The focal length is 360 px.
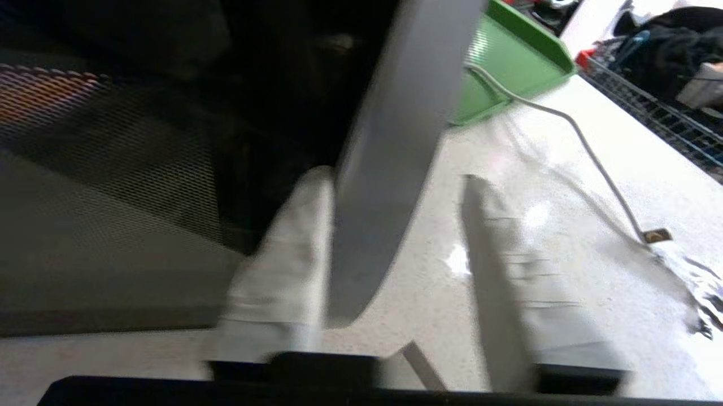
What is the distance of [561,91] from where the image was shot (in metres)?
0.619

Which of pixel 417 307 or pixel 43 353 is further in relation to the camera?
pixel 417 307

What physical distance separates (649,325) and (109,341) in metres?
0.490

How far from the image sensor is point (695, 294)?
15.96 inches

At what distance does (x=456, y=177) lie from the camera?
1.424 ft

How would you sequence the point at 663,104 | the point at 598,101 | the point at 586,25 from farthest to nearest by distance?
the point at 586,25 > the point at 663,104 > the point at 598,101

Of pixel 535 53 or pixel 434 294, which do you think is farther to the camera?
pixel 535 53

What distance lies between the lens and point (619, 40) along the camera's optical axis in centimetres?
99.9

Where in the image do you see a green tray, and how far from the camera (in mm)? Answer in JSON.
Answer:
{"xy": [508, 62], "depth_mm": 636}

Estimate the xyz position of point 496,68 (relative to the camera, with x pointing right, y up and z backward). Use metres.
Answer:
(0.227, 0.231, -0.613)

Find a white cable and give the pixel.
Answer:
[588, 146]

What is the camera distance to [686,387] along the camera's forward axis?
1.109ft

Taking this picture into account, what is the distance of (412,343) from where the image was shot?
0.304 metres

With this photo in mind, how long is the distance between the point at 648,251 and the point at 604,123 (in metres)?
0.250

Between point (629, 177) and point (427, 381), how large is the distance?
0.439 m

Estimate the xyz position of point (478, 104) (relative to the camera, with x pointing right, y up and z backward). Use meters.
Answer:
(0.169, 0.147, -0.532)

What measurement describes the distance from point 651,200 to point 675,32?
0.727 meters

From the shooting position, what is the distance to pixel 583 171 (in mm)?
500

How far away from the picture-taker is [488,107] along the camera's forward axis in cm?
53.3
